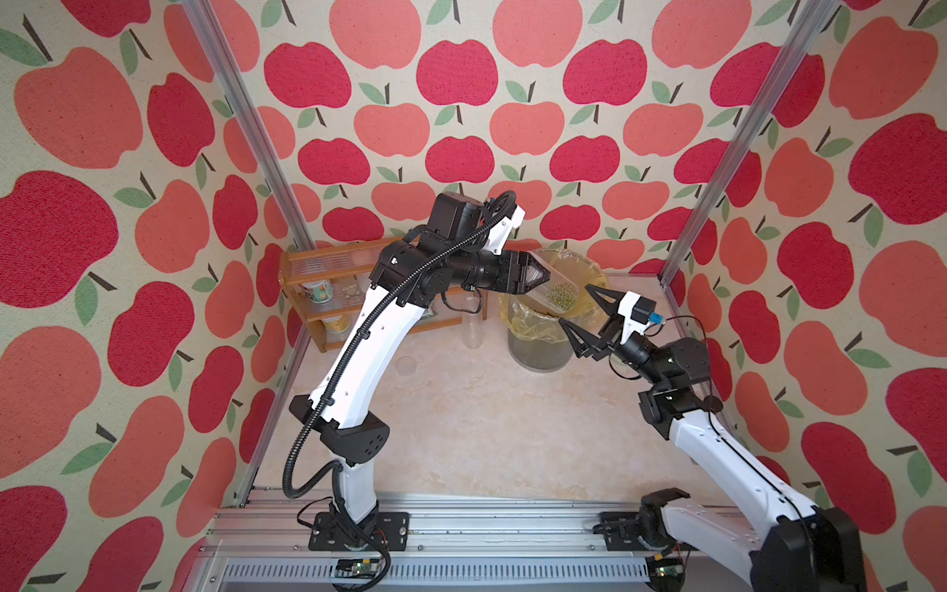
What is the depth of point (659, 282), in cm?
123.6
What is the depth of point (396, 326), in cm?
44.0
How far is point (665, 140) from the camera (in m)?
0.934
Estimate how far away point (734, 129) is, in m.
0.896
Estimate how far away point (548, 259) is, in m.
0.924
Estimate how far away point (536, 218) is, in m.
1.113
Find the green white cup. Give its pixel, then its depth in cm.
(322, 291), 92.9 cm
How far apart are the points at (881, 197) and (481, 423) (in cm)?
86.7
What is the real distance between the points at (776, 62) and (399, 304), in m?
0.975
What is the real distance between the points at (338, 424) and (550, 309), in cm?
40.6
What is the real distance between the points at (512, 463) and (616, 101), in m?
0.899
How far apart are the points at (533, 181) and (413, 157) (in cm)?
33.7
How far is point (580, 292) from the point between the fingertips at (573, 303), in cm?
2.4
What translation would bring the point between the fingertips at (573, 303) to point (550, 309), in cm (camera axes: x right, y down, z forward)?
-4.1, 1.2, 0.5
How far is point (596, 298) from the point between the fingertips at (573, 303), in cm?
5.6
